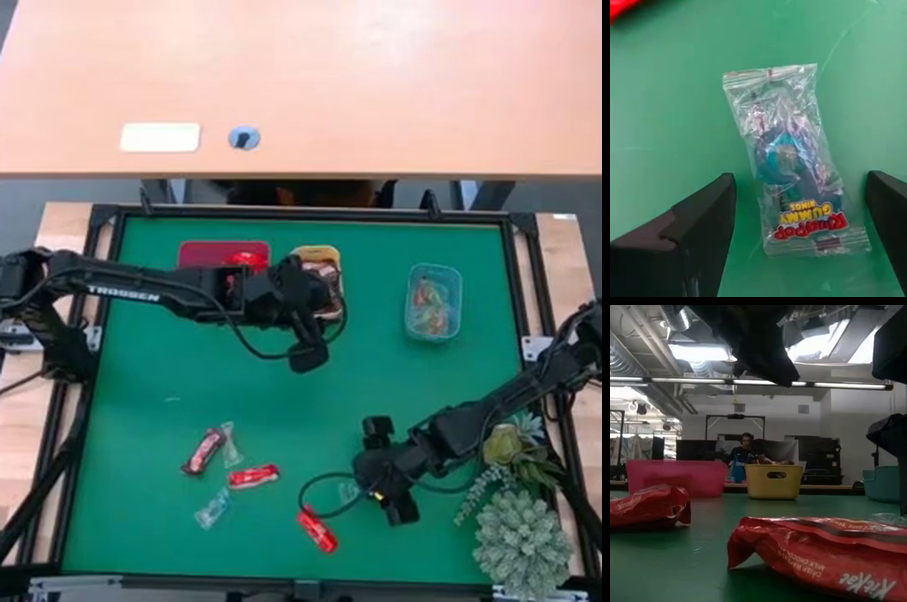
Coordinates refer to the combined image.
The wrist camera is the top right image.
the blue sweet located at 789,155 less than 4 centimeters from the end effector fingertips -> Yes.
